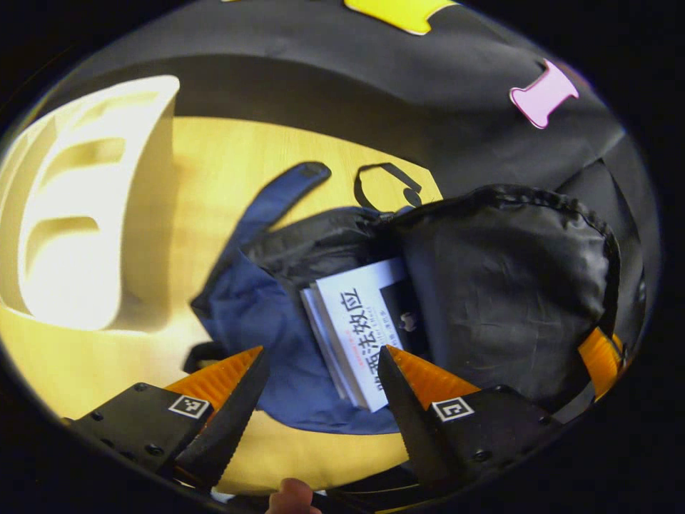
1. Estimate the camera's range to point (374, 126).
about 398 mm
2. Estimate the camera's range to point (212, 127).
about 304 mm
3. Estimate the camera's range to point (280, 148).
about 358 mm
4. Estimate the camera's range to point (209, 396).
about 68 mm
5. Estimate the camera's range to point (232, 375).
about 93 mm
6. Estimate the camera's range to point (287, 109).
about 342 mm
